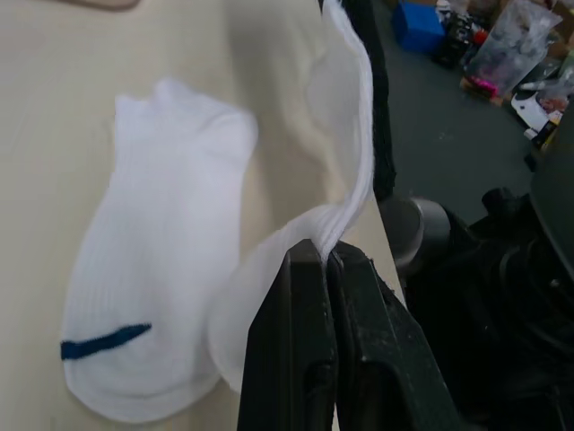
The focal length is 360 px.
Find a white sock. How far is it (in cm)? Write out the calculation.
Position in the image: (160, 249)
Edge pixels: (83, 239), (236, 266)
Size in pixels = √((236 − 83)² + (266 − 239)²) = 155 px
Real size ≈ 8.3 cm
Distance from the camera = focal length × real size / size in pixels = 360 × 8.3 / 155 = 19.3 cm
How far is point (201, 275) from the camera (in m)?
0.19
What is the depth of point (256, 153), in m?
0.25
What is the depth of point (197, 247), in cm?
19.9
